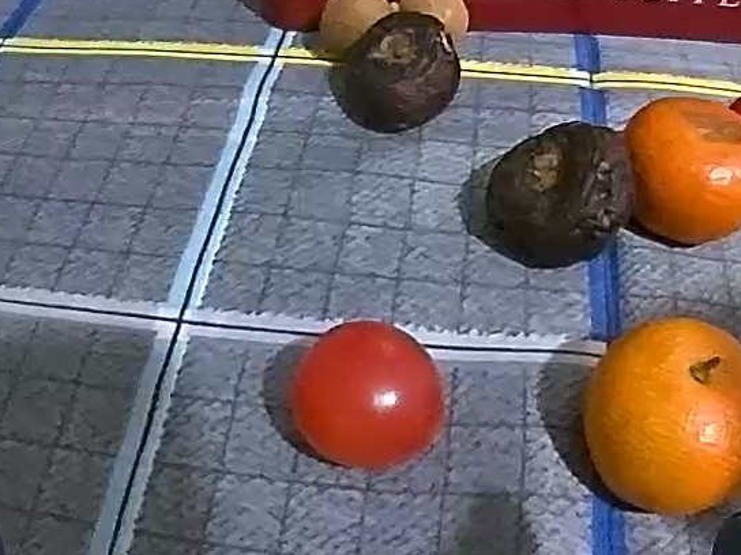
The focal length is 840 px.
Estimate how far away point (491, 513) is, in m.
0.169
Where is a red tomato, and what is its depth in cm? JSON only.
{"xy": [363, 384], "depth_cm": 16.3}
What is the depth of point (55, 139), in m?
0.247
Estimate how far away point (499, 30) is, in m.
0.280
